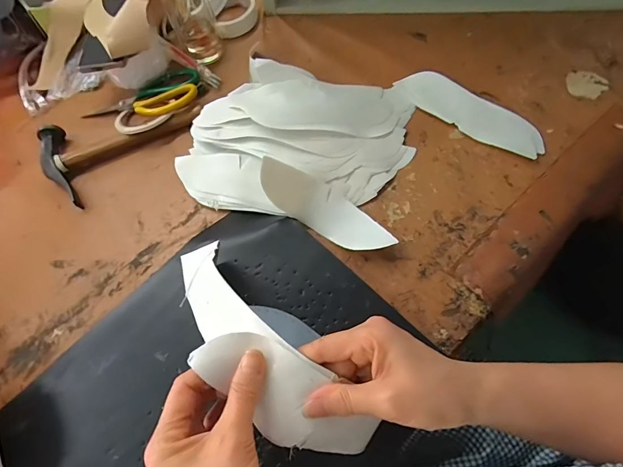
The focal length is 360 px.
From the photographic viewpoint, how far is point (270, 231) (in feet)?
1.44

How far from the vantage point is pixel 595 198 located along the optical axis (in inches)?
37.97

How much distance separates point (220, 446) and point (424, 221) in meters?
0.33

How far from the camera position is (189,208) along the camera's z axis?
1.586 feet

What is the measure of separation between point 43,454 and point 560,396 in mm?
470

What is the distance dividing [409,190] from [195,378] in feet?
1.09

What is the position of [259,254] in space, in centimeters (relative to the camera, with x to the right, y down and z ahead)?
(-6.1, 2.5, 42.4)

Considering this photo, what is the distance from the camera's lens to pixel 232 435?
230mm

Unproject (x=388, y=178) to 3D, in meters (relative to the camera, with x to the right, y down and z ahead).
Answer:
(0.100, -0.072, 0.470)

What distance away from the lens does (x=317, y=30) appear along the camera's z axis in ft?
1.97

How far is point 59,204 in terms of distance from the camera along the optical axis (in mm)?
509

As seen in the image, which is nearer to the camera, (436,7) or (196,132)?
(196,132)

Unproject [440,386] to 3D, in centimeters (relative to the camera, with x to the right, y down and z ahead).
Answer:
(8.7, 10.4, 24.4)

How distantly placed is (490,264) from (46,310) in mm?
528

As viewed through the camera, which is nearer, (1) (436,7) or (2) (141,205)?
(2) (141,205)

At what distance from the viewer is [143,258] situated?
0.46m

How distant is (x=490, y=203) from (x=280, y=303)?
281mm

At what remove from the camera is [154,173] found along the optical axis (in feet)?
1.68

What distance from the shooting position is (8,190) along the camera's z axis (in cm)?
52.9

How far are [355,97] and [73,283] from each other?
440 mm

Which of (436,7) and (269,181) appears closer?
(269,181)

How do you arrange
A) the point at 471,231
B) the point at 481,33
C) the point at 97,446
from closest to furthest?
the point at 97,446 → the point at 471,231 → the point at 481,33

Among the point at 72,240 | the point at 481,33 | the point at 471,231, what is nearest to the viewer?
the point at 471,231
